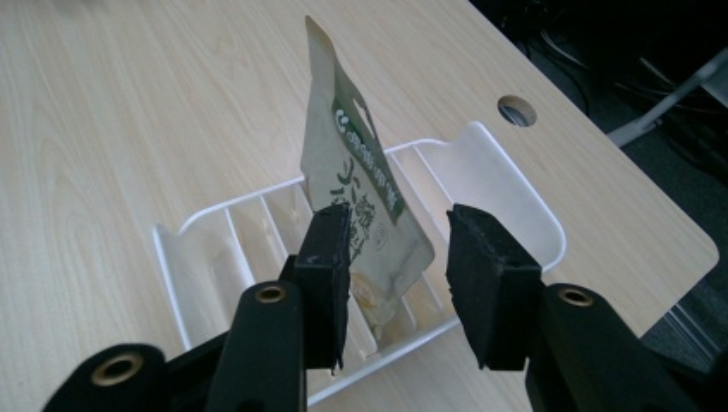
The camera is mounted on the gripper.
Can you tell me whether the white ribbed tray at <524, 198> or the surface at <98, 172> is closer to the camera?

white ribbed tray at <524, 198>

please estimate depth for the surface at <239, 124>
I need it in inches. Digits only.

14

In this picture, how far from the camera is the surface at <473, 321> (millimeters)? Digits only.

82

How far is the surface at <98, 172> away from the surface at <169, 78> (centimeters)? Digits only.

12

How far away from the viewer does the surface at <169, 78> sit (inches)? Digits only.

15

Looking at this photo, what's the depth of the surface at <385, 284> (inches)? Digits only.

8

